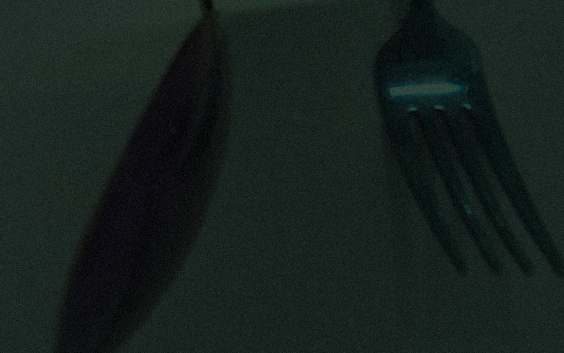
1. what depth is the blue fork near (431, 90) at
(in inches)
4.2
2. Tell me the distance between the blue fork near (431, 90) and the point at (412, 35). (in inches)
0.6
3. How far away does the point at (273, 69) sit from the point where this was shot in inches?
4.3
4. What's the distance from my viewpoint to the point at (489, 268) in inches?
3.9
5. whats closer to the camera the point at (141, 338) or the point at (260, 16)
point at (141, 338)
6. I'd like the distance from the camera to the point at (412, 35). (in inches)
4.3
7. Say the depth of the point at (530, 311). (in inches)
3.8
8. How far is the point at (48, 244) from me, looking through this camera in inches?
3.8
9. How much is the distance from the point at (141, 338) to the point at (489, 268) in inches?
3.0
